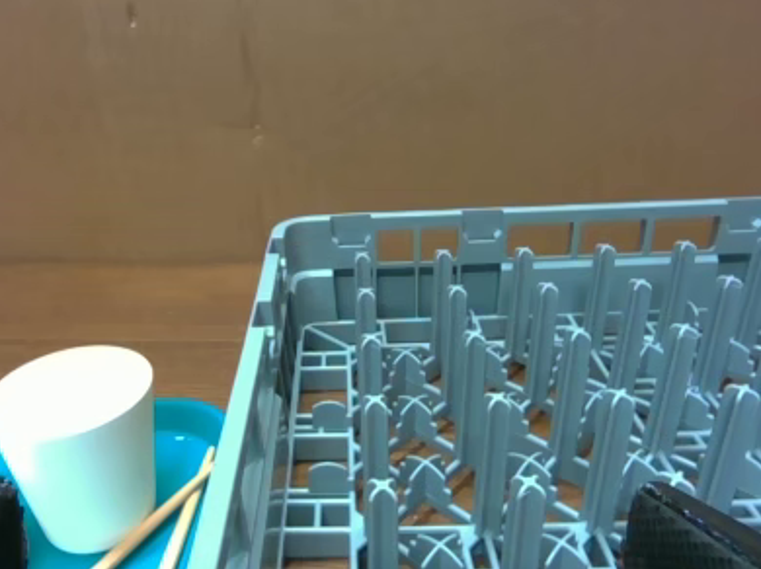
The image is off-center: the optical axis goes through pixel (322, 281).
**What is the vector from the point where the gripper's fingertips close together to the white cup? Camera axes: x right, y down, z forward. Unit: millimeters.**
(-116, 24, 196)

